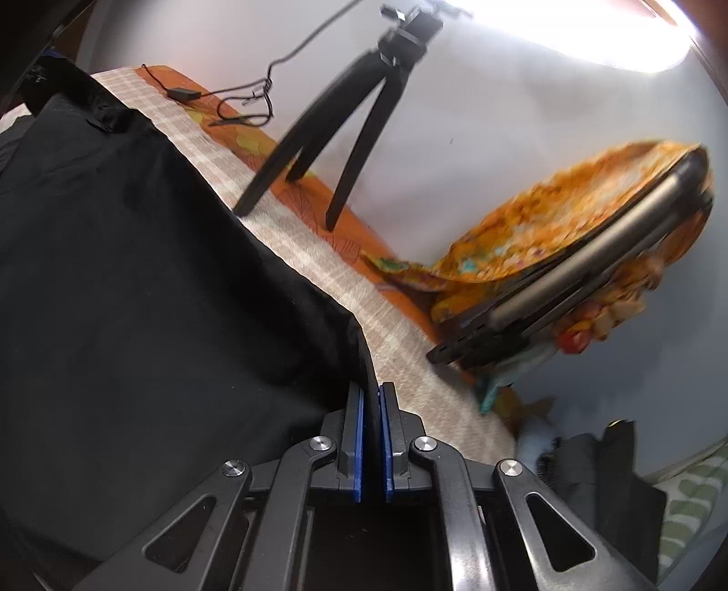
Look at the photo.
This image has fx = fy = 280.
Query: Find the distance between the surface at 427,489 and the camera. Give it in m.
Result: About 0.061 metres
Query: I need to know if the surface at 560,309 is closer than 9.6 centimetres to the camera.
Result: No
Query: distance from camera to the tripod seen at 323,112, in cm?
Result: About 14.7 centimetres
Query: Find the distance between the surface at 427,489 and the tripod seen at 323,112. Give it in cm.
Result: About 19.9 centimetres
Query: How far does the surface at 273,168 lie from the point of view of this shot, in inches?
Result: About 6.7 inches
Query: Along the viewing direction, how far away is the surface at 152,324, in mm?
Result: About 113 millimetres
